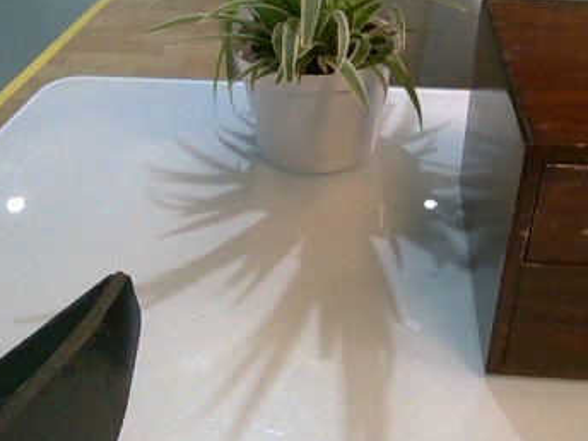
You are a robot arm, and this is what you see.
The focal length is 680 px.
[INFO] estimated 3D distance, the surface at (168,282) to the surface at (335,76) (cm): 25
[INFO] d_depth(the surface at (223,264), the surface at (115,388)) (cm): 54
[INFO] the surface at (168,282) depth from viewpoint (cm): 63
[INFO] depth at the surface at (195,270) (cm): 64
